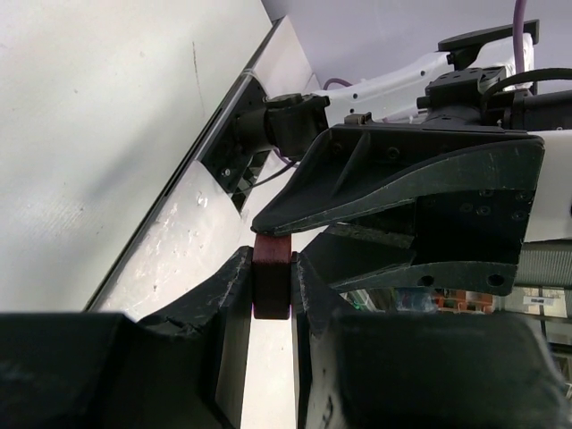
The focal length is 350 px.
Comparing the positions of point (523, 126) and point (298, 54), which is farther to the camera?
point (298, 54)

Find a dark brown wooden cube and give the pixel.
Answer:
(271, 286)

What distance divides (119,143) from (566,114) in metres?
0.39

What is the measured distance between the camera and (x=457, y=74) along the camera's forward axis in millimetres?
297

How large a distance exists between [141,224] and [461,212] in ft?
1.13

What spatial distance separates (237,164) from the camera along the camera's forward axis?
53.0cm

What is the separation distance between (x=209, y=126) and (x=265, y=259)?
418mm

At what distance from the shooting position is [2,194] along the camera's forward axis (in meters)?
0.29

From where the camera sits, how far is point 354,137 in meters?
0.18

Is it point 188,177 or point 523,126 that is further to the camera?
point 188,177

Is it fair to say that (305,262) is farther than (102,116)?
No

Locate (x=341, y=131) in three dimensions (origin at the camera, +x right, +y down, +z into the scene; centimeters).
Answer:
(3.0, -4.6, 18.7)

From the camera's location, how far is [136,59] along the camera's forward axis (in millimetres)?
402

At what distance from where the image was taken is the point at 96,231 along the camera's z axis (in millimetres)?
359

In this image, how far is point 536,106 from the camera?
0.21 metres

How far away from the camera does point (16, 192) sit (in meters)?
0.30

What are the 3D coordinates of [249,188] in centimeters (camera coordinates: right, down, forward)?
(-5.8, -4.8, 56.3)

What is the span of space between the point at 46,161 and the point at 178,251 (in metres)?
0.17
